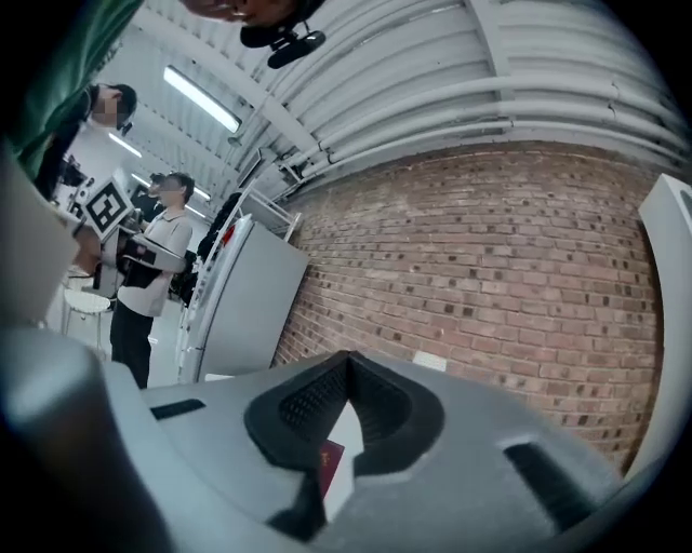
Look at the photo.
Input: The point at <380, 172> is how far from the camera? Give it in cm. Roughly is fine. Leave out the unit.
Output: 133
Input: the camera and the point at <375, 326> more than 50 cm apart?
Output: Yes
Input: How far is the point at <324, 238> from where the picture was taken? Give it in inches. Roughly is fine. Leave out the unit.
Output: 55
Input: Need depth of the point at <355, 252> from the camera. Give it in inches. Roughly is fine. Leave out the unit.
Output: 43
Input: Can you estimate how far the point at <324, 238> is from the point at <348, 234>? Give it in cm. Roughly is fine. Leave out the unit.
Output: 27
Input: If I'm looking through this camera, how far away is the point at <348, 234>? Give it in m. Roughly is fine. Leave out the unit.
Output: 1.21
